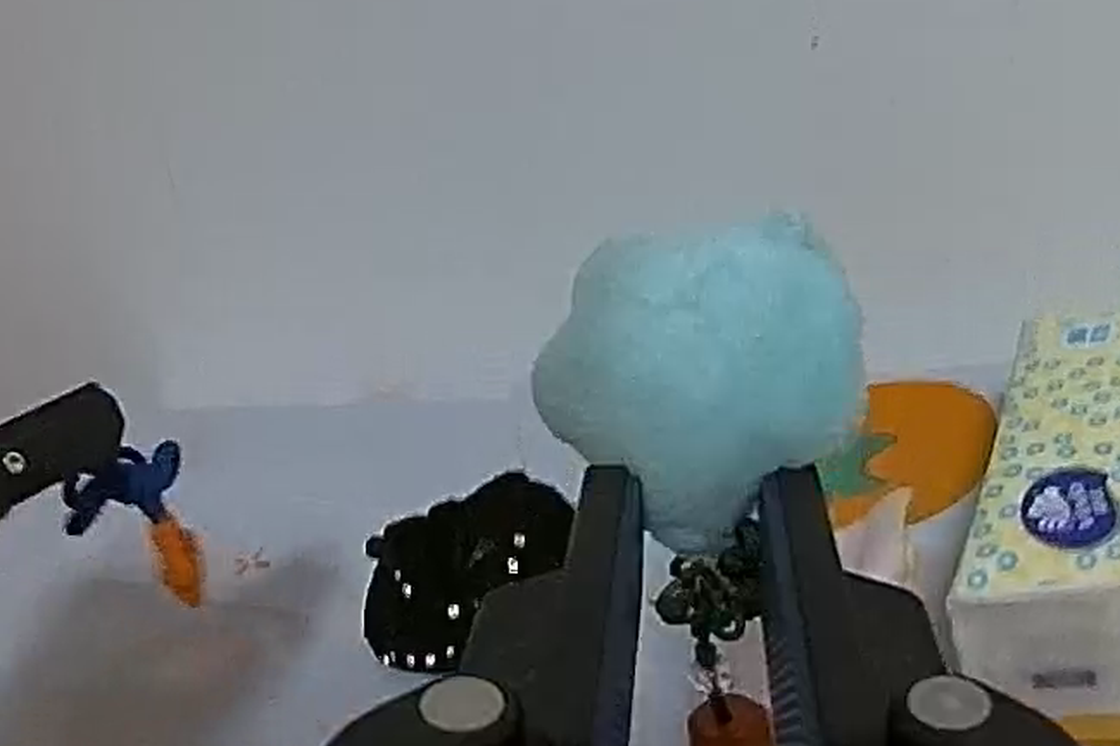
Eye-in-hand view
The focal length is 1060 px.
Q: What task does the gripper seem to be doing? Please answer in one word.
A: Grasping
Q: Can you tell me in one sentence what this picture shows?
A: A dark two-fingered gripper is at a fluffy light-blue ball above a pale surface with a few small objects scattered around.
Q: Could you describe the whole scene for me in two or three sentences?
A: A dark gripper reaches toward a pale surface and wall, with a fluffy light-blue ball at the tips of its jaws. Around it are a black item with shiny bits, an orange and green shape, and a yellow patterned package on the right. On the left, a separate dark arm-like part is next to a small blue and orange object.
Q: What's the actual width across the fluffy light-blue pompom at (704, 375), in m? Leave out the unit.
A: 0.038
